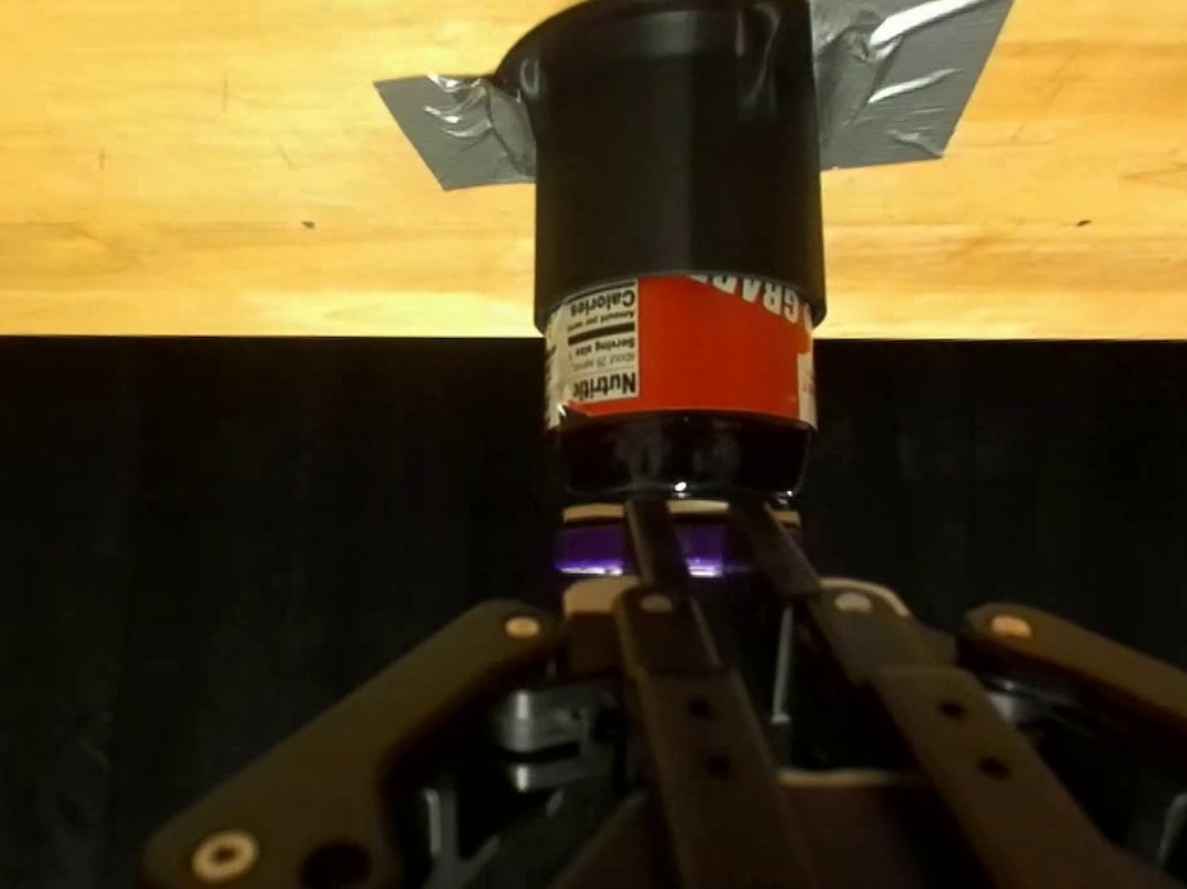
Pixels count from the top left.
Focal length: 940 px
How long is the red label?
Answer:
around 68 mm
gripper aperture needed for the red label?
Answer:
around 33 mm
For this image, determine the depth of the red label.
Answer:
around 226 mm
